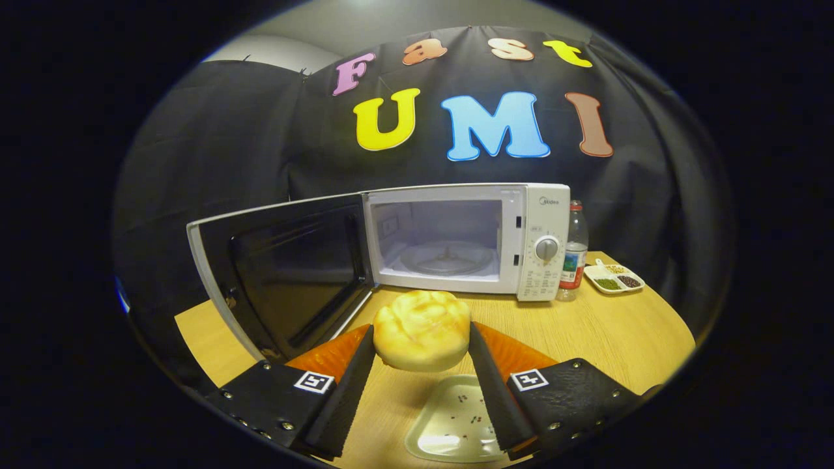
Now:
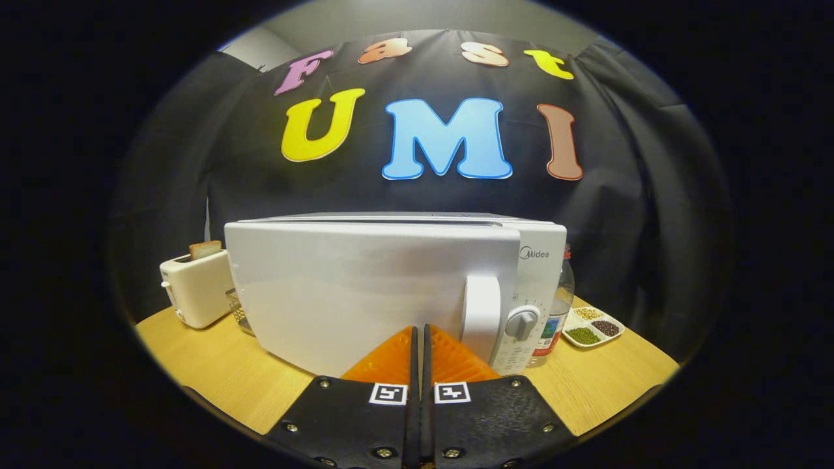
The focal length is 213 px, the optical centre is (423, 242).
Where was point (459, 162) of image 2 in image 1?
[507, 145]
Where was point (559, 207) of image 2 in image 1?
[594, 180]
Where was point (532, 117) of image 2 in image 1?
[562, 105]
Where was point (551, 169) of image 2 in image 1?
[584, 147]
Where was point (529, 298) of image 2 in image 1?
[549, 230]
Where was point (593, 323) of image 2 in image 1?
[618, 277]
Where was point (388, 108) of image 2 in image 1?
[443, 104]
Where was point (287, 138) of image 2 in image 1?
[360, 132]
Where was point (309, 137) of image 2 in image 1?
[380, 130]
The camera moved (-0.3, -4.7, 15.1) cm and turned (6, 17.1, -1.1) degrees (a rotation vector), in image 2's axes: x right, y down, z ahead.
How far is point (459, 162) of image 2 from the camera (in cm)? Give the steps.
Match in image 1: (507, 145)
Lens distortion: too large to triangulate
Estimated depth: about 49.6 cm
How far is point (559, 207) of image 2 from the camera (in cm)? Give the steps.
Match in image 1: (594, 180)
Lens distortion: too large to triangulate
Estimated depth: about 50.1 cm
